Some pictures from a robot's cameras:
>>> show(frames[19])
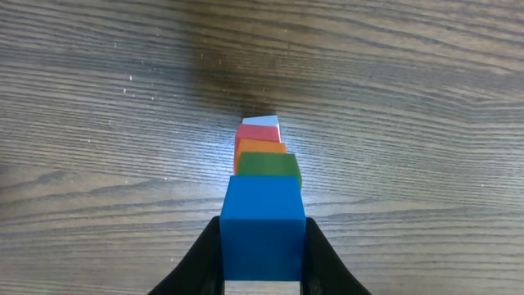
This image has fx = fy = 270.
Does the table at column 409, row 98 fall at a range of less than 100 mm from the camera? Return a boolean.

false

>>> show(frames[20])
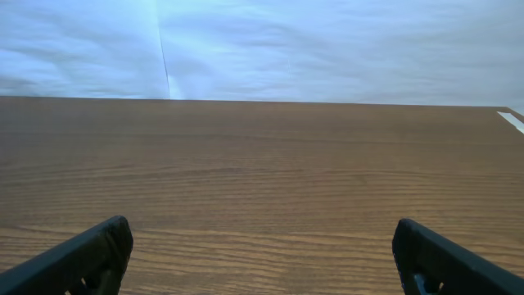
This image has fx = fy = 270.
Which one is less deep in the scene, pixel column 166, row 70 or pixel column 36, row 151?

pixel column 36, row 151

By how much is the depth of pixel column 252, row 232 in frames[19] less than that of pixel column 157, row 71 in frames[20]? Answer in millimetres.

528 mm

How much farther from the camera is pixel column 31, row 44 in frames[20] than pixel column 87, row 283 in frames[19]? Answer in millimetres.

334 mm

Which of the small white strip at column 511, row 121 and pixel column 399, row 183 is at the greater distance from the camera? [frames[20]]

the small white strip at column 511, row 121

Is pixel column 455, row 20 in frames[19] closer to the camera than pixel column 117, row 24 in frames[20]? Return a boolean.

true

